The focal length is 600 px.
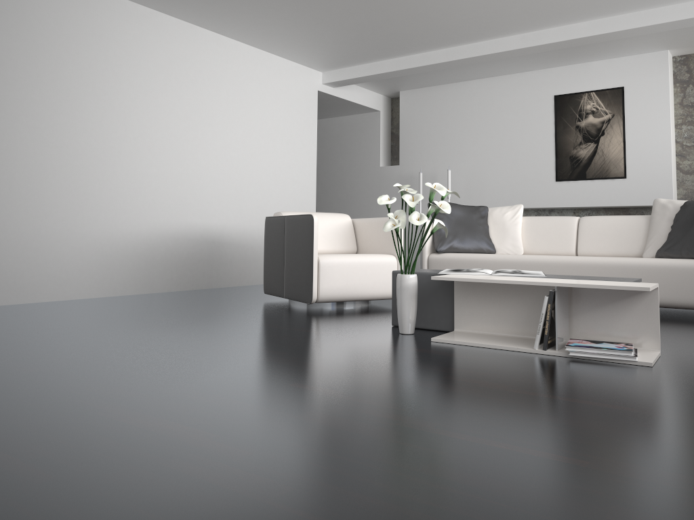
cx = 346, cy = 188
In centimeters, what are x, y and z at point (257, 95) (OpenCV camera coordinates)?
(-95, -99, 632)

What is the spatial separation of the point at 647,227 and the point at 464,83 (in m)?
3.48

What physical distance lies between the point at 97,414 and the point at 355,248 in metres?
3.27

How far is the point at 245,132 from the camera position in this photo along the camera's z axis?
20.2 feet

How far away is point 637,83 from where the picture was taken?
6401mm

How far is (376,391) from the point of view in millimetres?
1951

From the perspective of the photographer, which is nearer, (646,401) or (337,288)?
(646,401)

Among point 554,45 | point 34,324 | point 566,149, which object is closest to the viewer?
point 34,324

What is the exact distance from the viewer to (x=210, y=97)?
579 centimetres

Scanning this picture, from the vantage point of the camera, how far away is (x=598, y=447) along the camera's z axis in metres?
1.45

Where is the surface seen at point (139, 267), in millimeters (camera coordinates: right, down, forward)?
(-1762, 670, 5079)

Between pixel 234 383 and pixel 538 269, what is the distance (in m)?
3.02

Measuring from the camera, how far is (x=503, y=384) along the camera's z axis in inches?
81.2

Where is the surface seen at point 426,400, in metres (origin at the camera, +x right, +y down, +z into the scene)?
(0.25, 0.66, 1.85)

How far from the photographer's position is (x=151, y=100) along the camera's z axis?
5.24 m

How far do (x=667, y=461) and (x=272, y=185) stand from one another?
17.6 ft

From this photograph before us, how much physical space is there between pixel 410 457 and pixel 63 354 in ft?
5.73

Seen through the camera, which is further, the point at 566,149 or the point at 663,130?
the point at 566,149

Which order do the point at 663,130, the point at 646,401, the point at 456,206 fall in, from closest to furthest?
the point at 646,401 < the point at 456,206 < the point at 663,130

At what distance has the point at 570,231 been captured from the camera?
4.93m

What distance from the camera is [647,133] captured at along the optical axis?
6307 mm

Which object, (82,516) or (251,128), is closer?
(82,516)

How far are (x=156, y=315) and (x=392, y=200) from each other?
5.79ft
